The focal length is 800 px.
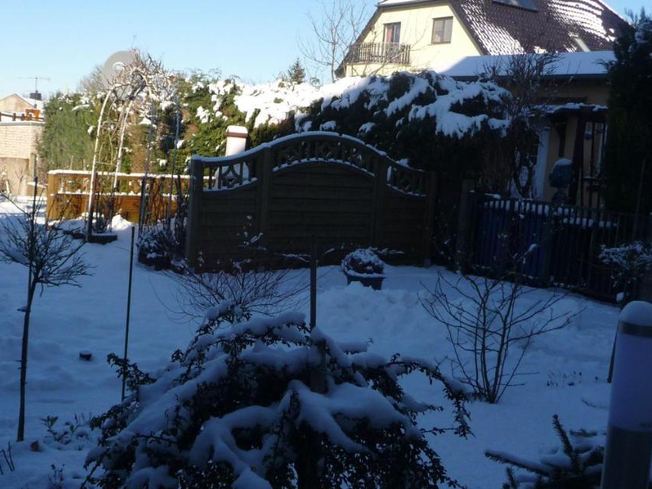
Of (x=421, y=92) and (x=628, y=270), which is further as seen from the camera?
(x=421, y=92)

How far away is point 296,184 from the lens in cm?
1143

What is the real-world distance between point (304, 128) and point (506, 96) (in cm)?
349

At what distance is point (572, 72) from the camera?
19.0 m

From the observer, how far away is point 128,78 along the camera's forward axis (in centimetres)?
1758

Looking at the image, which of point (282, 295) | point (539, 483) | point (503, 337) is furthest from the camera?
point (282, 295)

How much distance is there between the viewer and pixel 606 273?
1032 centimetres

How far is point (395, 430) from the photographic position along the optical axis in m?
2.35

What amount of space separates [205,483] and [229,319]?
2.58 ft

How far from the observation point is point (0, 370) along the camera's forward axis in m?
6.14

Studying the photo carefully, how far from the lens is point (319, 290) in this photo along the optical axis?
31.9 feet

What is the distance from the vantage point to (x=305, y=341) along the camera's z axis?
2587 millimetres

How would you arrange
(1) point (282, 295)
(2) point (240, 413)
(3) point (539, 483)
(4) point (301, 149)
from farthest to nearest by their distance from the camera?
1. (4) point (301, 149)
2. (1) point (282, 295)
3. (3) point (539, 483)
4. (2) point (240, 413)

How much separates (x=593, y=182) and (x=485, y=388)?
1042cm

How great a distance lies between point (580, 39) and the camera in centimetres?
2984

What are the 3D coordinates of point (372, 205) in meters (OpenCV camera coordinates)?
(0.69, -0.60, 12.24)

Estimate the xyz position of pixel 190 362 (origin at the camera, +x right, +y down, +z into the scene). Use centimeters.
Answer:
(-45, 39, 262)

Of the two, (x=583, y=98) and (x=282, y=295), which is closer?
(x=282, y=295)

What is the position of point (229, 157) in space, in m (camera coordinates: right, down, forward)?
(-1.31, -1.18, 10.79)

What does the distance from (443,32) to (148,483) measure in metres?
28.9

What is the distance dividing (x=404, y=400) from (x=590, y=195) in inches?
522

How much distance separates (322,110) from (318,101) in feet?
0.73
